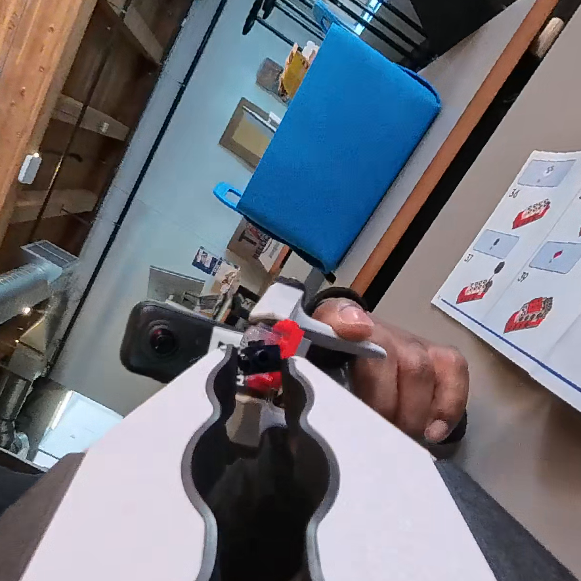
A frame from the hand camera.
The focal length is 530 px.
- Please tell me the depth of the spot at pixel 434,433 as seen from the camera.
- 26.4 centimeters.
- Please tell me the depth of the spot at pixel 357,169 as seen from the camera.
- 118.8 centimeters.
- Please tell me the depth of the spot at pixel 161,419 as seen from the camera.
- 10.0 centimeters.
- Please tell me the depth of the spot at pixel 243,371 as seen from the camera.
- 16.0 centimeters.
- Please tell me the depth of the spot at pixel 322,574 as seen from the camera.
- 6.7 centimeters.
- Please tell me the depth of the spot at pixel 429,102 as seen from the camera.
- 116.5 centimeters.
